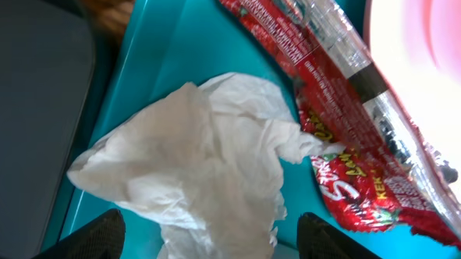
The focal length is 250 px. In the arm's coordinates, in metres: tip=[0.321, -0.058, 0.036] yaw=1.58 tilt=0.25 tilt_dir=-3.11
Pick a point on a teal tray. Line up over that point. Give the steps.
Teal tray: at (157, 40)
Going straight down, the gripper lands at: (209, 219)
Offset right in the image ≈ -0.024 m
Offset up in the image ≈ 0.070 m
Image right, in the arm's axes = (cos(yaw), sin(yaw)) = (cos(1.58), sin(1.58)) = (-0.009, 1.000)
Image up, in the arm's axes = (-sin(yaw), cos(yaw)) = (-1.000, -0.009)
Move = offset right * image right + offset up * image up = -0.024 * (-0.009, 1.000) + 0.070 * (-1.000, -0.009) = (-0.070, -0.025) m
Target = tip + move = (0.321, -0.058) + (-0.070, -0.025) = (0.251, -0.083) m
Distance to move = sqrt((-0.070)^2 + (-0.025)^2) = 0.074 m
Lined up before the move (within 0.02 m)? 0.074 >= 0.02, so no
